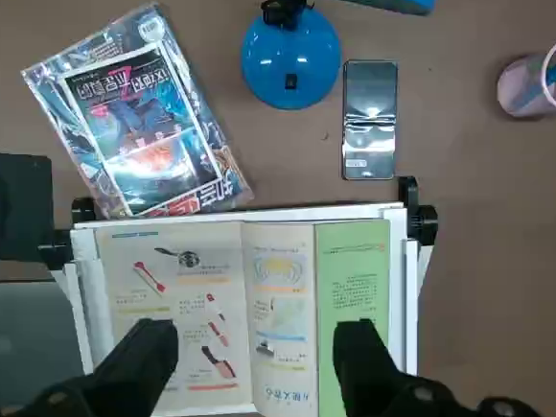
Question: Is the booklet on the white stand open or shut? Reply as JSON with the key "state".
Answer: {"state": "open"}

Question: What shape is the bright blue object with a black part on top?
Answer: Round, like a ball

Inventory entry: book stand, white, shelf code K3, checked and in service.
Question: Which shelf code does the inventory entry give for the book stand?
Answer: Shelf code K3

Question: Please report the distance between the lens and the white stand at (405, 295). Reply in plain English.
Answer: The depth is 0.446 m.

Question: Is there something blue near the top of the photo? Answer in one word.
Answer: Yes

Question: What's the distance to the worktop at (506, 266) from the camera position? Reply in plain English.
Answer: That's 0.569 m.

